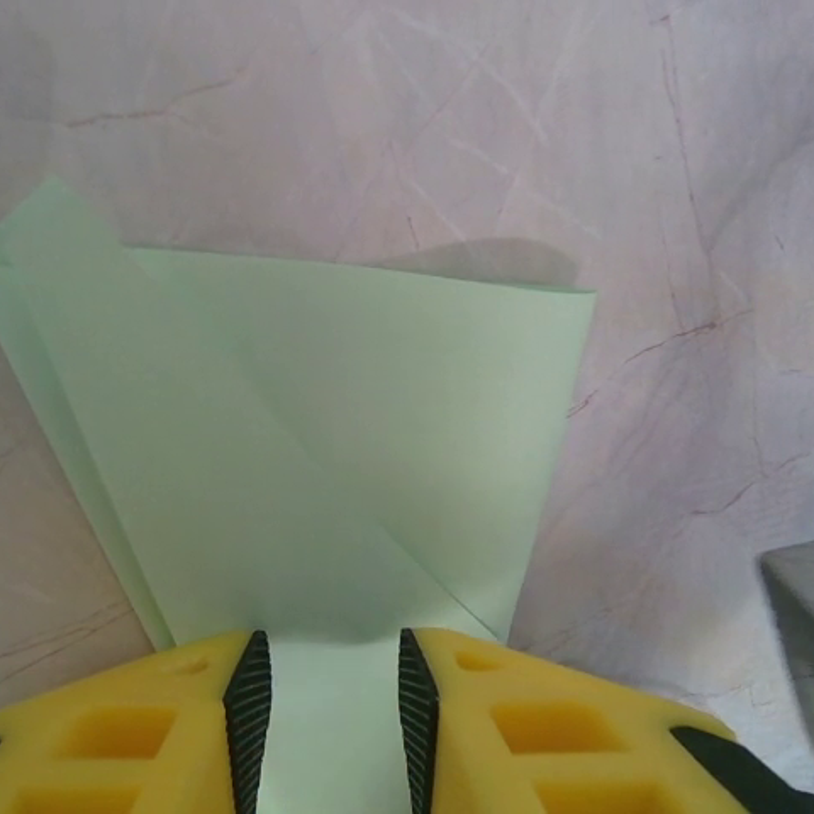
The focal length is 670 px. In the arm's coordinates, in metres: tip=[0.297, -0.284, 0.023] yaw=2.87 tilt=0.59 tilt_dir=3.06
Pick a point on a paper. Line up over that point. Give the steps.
Paper: at (306, 450)
Where the gripper would land: (309, 640)
Error right in the picture ≈ -0.001 m
Error up in the picture ≈ 0.031 m
Picture right, in the arm's axes = (cos(yaw), sin(yaw)) = (cos(2.87), sin(2.87)) = (-0.963, 0.268)
Picture up, in the arm's axes = (-sin(yaw), cos(yaw)) = (-0.268, -0.963)
Move = error right × picture right + error up × picture up = -0.001 × (-0.963, 0.268) + 0.031 × (-0.268, -0.963) = (-0.007, -0.030) m
Target = tip + move = (0.297, -0.284) + (-0.007, -0.030) = (0.290, -0.314) m
Length of the move = √((-0.007)² + (-0.030)²) = 0.031 m
Lined up before the move (within 0.02 m)? 0.031 ≥ 0.02, so no
